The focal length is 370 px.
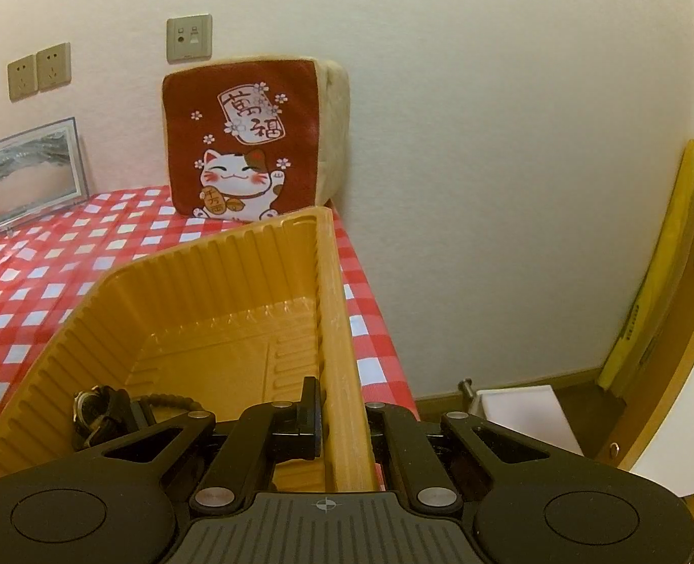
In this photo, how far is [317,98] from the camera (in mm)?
408

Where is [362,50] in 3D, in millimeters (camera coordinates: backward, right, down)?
(-609, 34, -432)

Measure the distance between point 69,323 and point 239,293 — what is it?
0.140 m

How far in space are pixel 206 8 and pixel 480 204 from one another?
70.8 cm

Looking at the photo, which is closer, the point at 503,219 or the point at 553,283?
the point at 503,219

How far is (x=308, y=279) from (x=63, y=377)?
0.646ft

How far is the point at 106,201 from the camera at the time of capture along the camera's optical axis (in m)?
0.588

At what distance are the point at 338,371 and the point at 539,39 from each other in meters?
0.880

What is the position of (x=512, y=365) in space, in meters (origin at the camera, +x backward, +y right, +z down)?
(-1.146, 0.551, 0.269)

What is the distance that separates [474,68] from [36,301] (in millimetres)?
840

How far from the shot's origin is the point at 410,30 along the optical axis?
1.966 ft

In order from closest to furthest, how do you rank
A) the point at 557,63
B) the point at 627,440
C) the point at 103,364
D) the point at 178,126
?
the point at 103,364 → the point at 627,440 → the point at 178,126 → the point at 557,63

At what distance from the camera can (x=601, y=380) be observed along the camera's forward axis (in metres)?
1.297

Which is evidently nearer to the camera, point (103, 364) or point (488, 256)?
point (103, 364)

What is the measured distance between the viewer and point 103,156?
0.605 m

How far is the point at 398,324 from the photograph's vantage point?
37.83 inches

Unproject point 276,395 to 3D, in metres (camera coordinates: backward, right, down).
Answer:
(-0.199, -0.038, 0.062)

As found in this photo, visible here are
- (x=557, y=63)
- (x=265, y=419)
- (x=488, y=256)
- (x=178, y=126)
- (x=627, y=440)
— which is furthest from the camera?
(x=488, y=256)

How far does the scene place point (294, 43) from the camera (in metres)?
0.581

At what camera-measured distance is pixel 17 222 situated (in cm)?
48.2

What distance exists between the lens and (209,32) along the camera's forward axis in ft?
1.758

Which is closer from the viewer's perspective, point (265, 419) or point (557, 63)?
point (265, 419)

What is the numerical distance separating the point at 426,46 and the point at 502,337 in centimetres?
82.7
